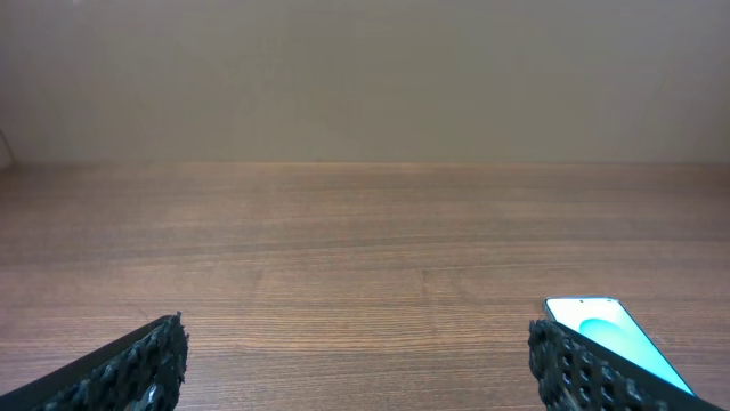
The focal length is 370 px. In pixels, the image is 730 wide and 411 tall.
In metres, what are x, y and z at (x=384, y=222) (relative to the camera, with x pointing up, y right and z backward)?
(-0.020, 0.024, -0.466)

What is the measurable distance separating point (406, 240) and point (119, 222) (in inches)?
13.95

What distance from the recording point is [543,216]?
1.588 ft

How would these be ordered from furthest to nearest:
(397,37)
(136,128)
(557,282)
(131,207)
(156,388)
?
(136,128) > (397,37) > (131,207) > (557,282) > (156,388)

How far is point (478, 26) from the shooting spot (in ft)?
1.734

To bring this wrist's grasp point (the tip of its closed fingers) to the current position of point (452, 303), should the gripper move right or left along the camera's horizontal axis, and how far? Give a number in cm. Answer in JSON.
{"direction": "right", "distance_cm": 8.2}

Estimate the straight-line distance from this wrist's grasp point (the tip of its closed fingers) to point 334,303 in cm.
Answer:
25.6

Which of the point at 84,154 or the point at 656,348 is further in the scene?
the point at 84,154

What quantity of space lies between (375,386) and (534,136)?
1.668 ft

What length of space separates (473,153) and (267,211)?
0.359 metres

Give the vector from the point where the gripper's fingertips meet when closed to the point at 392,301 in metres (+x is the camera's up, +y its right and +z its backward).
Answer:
(-0.055, 0.026, -0.251)

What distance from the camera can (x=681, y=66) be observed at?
0.569m

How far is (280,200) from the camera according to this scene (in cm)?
50.7

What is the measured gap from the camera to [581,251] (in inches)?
16.48

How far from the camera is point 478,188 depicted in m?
0.549

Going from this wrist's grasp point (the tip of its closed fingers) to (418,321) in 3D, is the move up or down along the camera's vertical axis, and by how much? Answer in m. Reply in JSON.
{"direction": "down", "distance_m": 0.067}

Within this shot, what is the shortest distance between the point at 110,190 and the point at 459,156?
1.769 feet

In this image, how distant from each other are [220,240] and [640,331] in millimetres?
421

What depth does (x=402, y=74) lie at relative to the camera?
55.9 cm

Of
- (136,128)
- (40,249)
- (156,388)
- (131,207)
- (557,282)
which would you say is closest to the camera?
(156,388)

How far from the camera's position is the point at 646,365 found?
280mm

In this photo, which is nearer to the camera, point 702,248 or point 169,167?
point 702,248

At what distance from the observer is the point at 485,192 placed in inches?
21.19

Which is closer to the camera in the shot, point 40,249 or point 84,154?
point 40,249

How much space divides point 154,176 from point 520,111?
23.00 inches

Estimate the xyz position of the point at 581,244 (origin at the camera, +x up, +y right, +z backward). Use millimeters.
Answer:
(-45, 252, -430)

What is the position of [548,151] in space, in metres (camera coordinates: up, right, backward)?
(0.095, 0.314, -0.634)
